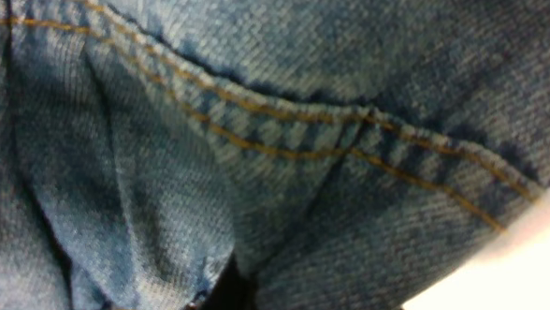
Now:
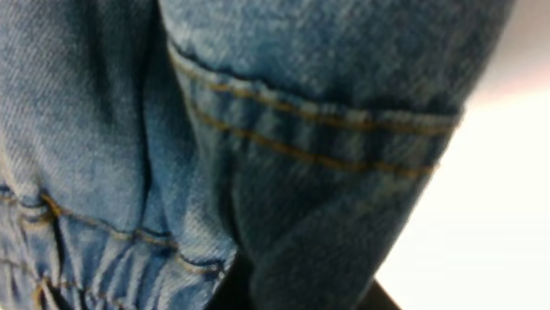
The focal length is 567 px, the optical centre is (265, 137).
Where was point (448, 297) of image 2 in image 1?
out of view
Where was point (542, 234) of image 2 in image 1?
out of view
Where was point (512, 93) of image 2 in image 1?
out of view
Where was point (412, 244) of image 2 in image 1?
out of view
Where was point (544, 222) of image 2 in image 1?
out of view
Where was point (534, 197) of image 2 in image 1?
out of view
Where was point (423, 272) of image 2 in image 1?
out of view
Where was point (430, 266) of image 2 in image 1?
out of view
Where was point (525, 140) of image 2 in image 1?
out of view
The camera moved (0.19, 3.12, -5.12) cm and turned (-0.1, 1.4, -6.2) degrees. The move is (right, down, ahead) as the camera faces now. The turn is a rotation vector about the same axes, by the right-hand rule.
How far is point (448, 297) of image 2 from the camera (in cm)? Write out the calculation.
Same point in image 1: out of view, so can't triangulate
Depth by eye ≈ 18.1 cm
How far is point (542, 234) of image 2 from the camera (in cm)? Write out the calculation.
Same point in image 1: out of view, so can't triangulate
Depth by eye ≈ 16.8 cm
